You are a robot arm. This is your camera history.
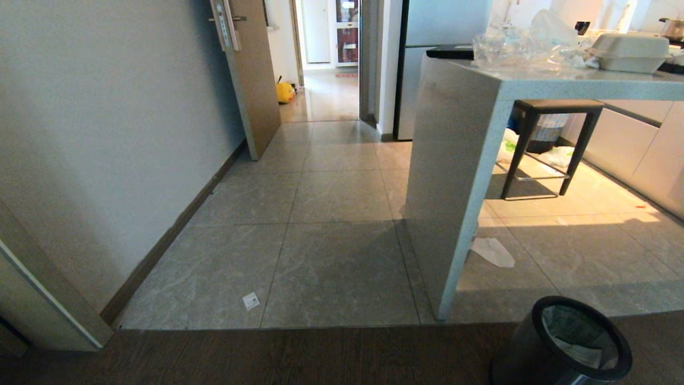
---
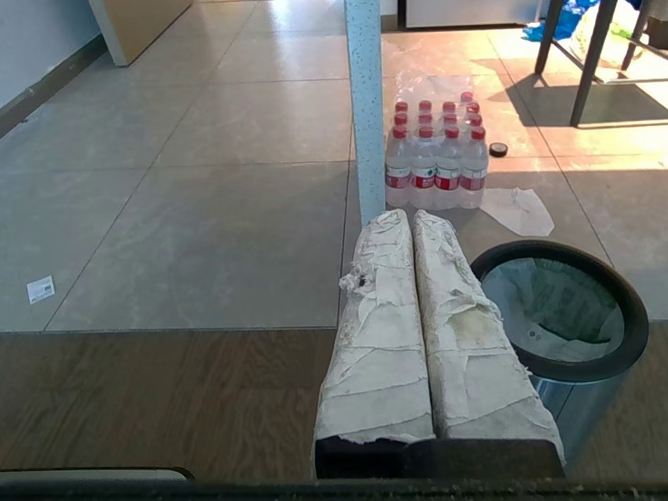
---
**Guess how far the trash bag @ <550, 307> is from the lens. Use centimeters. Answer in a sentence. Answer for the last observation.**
It's about 63.7 cm away.

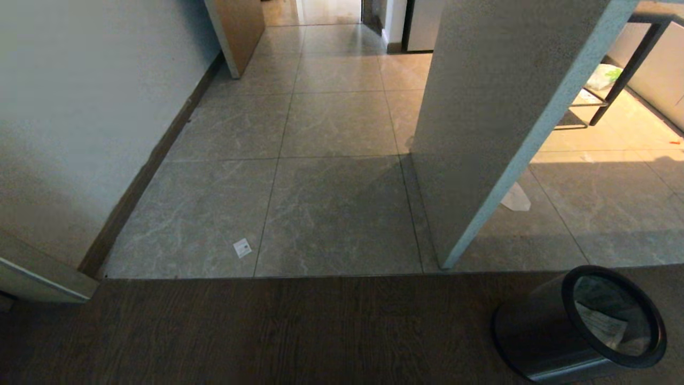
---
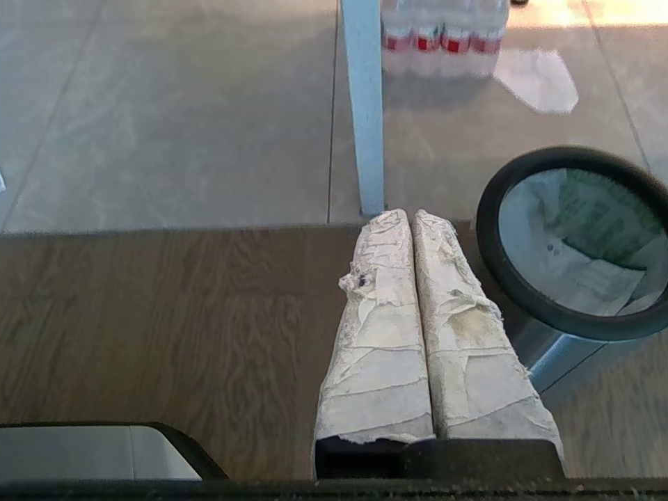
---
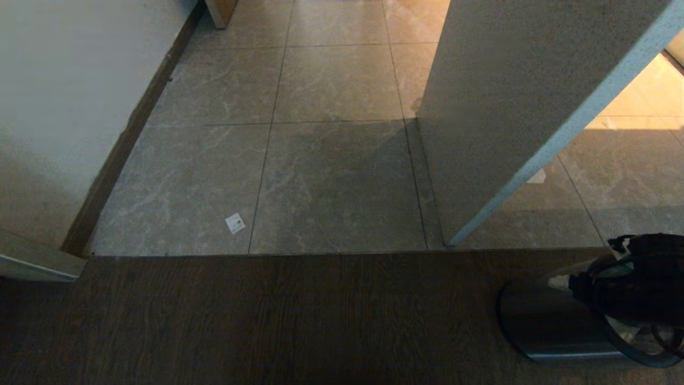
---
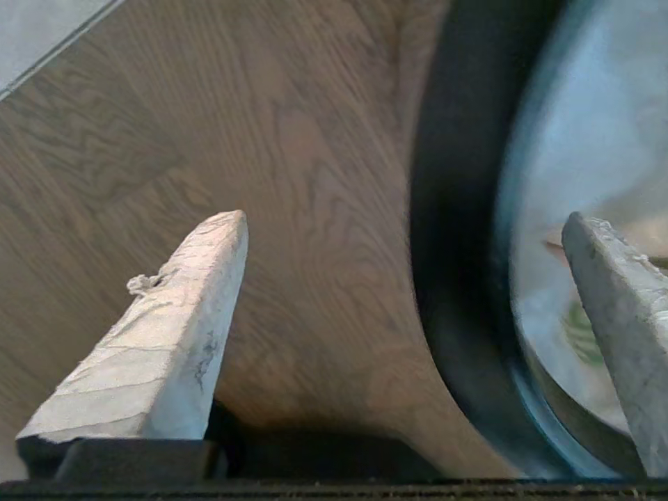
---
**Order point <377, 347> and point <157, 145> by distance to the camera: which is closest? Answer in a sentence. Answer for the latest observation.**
Point <157, 145> is closer.

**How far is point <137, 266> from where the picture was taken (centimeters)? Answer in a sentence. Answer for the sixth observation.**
The camera is 53.6 cm from point <137, 266>.

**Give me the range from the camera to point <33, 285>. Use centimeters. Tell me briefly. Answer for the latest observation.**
Around 57.4 cm.

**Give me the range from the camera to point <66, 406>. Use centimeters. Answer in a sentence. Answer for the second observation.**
That's 86.5 cm.

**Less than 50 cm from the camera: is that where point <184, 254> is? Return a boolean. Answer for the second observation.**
false

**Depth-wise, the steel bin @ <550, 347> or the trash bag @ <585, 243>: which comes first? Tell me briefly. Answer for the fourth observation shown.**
The steel bin, I think.

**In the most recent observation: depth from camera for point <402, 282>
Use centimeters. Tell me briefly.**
Depth: 49.8 cm.

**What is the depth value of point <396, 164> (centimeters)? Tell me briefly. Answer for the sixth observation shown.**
Close to 43.6 cm.

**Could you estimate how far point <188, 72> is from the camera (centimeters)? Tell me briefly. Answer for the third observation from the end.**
Maybe 108.2 cm.

